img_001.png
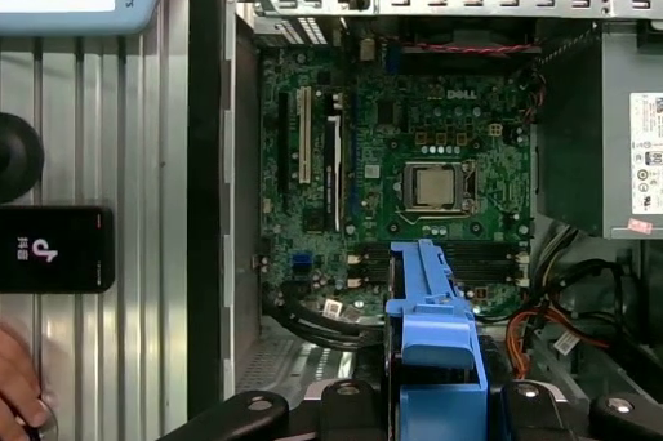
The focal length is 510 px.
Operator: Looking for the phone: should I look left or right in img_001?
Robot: left
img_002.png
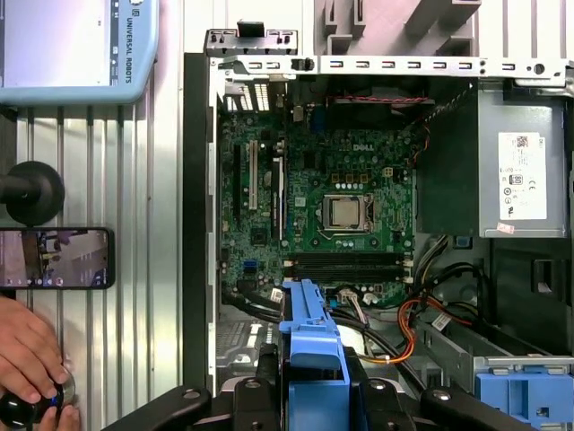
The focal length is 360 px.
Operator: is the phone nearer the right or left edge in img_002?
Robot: left
